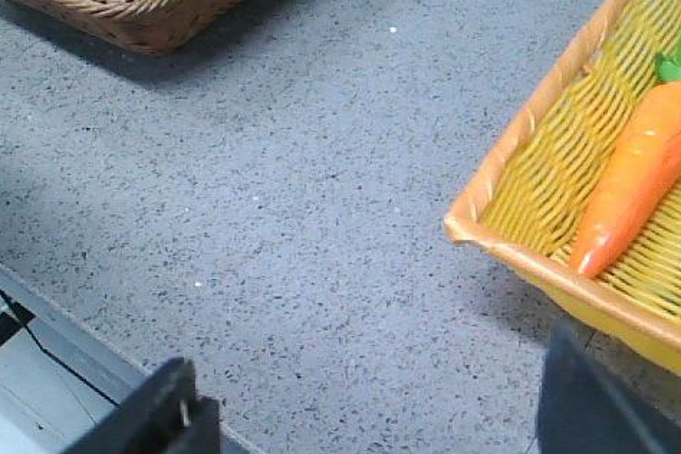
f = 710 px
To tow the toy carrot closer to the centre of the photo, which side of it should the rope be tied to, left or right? Left.
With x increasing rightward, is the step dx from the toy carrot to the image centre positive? No.
